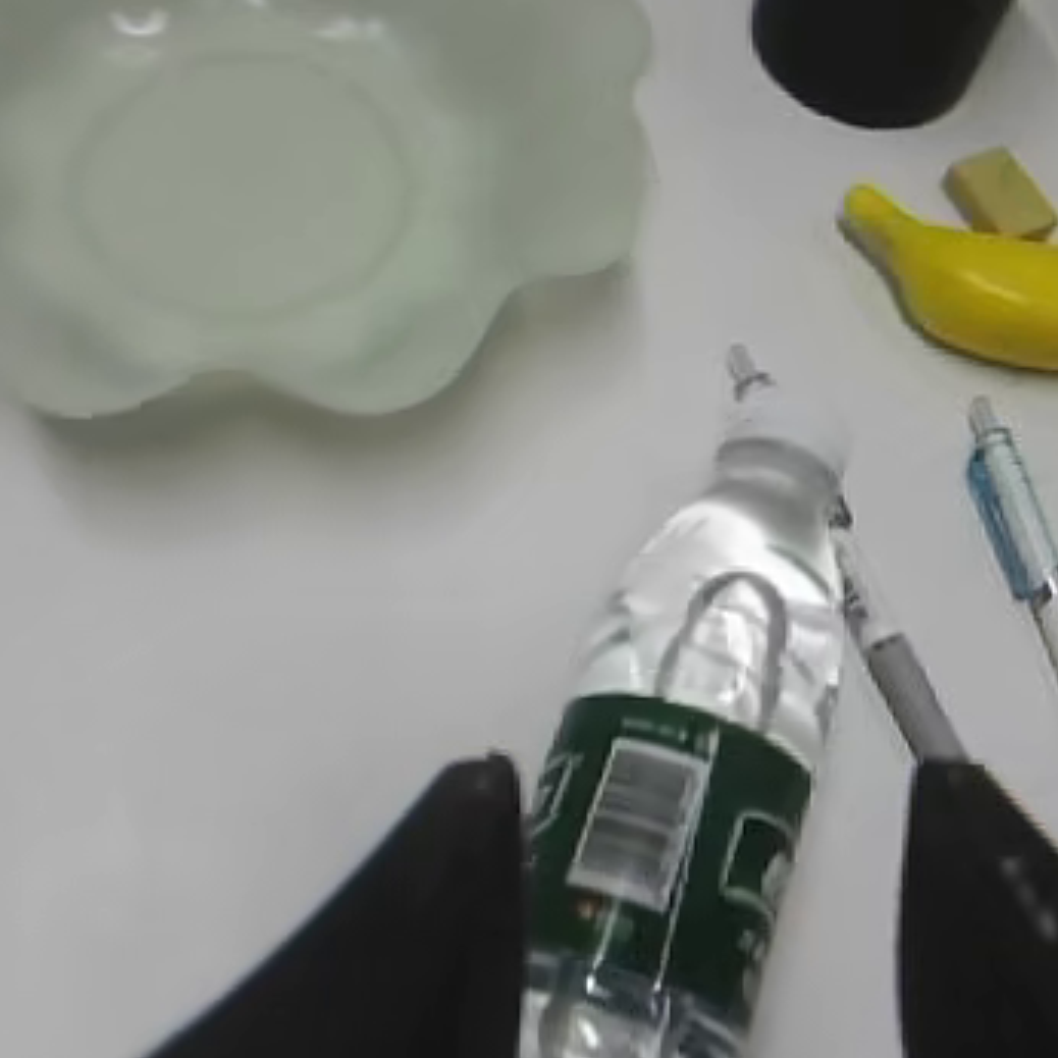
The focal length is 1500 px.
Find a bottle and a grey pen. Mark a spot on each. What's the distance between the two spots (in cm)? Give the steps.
Bottle: pixel (689, 747), depth: about 31.0 cm
Grey pen: pixel (1001, 487), depth: about 40.9 cm
Gap across the image: about 10.0 cm
Depth gap = 40.9 - 31.0 = 9.9 cm
Total distance = sqrt(gap across the image^2 + depth gap^2) = sqrt(10.0^2 + 9.9^2) = 14.1 cm
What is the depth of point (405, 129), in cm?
43.2
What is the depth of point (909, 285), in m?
0.429
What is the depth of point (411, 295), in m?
0.403
